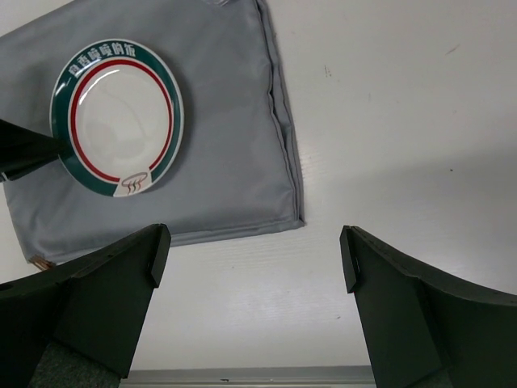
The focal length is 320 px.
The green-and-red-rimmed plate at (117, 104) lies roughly 363mm from the fingertips.
